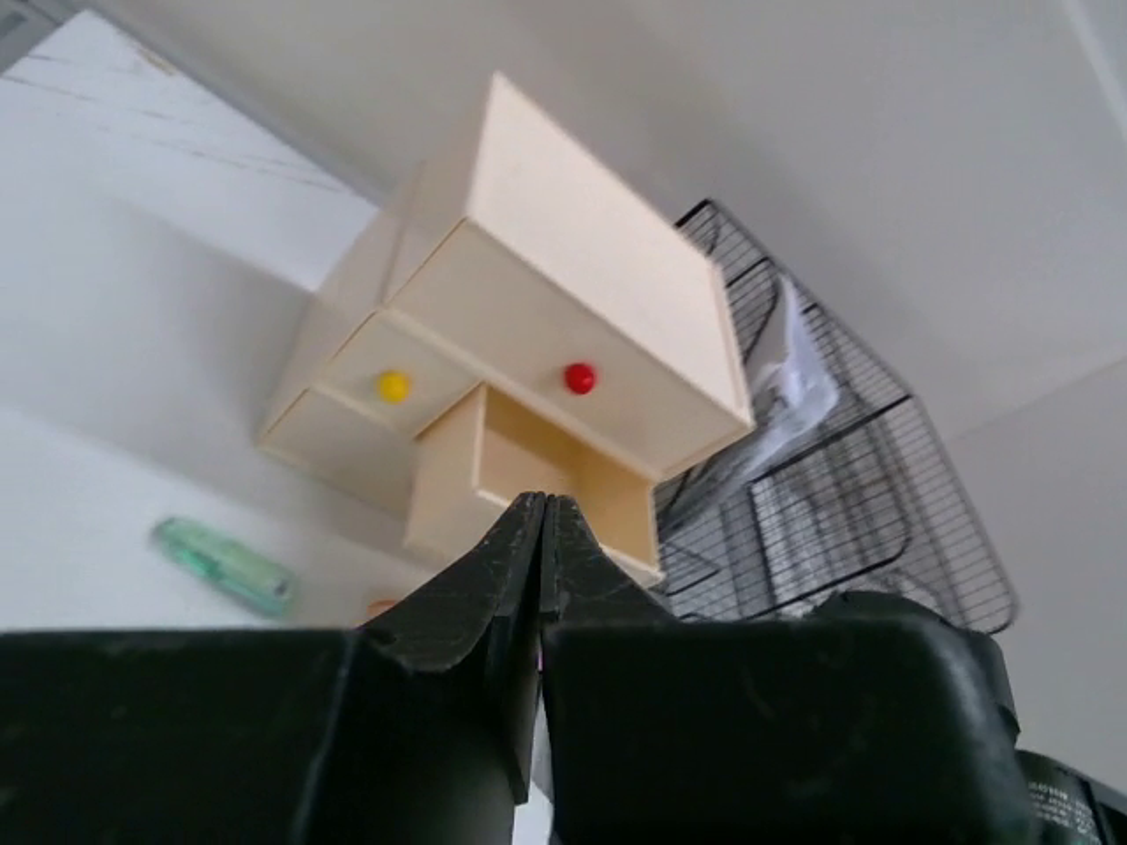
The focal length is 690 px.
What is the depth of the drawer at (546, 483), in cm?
47.5
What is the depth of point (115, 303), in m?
0.44
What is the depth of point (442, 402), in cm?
42.7
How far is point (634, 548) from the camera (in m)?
0.46
